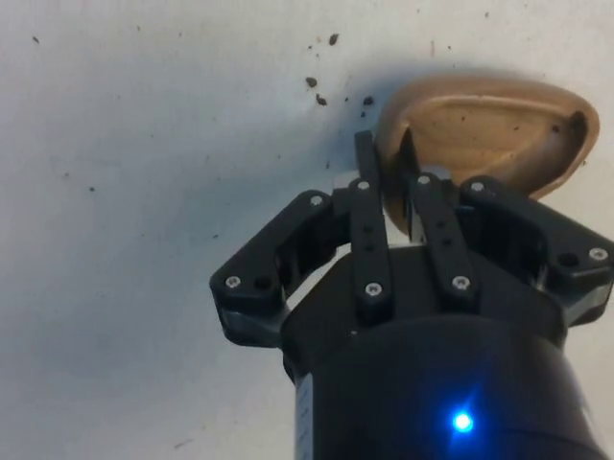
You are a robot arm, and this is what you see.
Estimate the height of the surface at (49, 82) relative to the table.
0.0 centimetres
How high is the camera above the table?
24.7 centimetres
